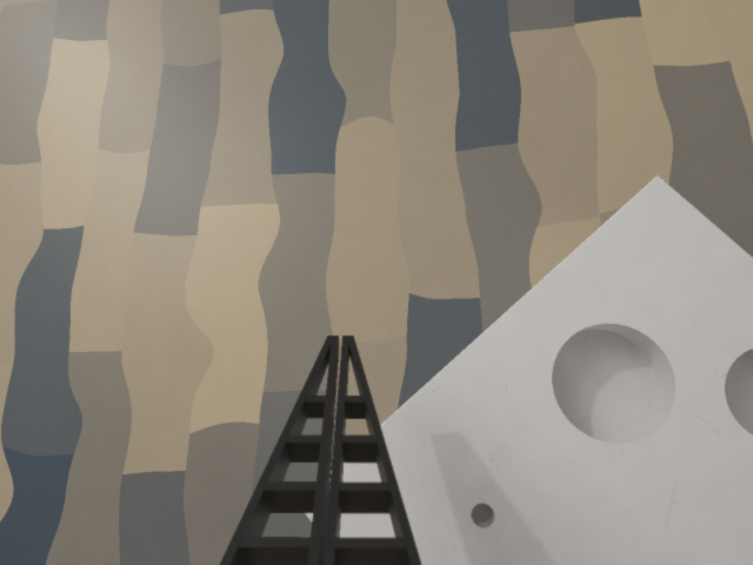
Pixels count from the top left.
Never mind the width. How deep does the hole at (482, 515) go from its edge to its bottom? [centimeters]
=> about 0.6 cm
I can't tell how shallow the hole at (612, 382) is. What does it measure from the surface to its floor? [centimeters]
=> about 1.4 cm
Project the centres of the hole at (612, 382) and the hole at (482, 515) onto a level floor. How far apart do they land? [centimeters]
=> about 5.6 cm
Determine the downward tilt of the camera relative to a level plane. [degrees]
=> about 76°
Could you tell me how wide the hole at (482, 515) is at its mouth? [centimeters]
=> about 0.7 cm
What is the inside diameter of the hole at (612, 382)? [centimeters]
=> about 3.6 cm
